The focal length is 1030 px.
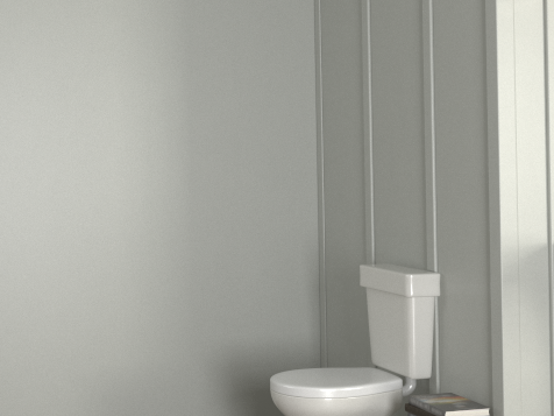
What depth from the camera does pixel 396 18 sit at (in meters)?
3.66

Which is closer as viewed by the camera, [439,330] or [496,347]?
[496,347]

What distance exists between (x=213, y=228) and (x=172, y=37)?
0.76 meters

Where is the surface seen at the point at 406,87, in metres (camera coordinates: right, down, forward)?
(0.43, -0.41, 3.62)

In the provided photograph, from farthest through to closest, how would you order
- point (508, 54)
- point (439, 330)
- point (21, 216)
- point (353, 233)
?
point (353, 233), point (21, 216), point (439, 330), point (508, 54)

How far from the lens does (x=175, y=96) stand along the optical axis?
13.1 feet

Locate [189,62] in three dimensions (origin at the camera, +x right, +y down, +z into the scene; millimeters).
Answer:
(-338, -567, 4001)

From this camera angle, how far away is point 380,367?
3.87 metres

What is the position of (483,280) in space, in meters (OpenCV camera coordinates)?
(0.61, 0.21, 3.28)

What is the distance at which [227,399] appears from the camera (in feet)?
13.5

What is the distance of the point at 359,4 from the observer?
3.89 metres

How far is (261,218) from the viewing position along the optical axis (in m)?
4.15

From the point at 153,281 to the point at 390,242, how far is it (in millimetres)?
908

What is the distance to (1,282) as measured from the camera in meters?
3.74

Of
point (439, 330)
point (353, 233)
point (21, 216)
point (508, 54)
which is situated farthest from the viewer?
point (353, 233)

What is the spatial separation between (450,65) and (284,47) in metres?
0.96

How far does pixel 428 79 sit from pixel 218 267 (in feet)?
3.77

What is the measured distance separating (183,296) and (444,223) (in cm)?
110

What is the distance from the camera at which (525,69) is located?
3.20 metres

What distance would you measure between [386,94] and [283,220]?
0.73 meters

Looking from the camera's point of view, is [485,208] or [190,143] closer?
[485,208]

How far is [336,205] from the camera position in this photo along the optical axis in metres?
4.12

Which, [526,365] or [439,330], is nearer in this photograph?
[526,365]
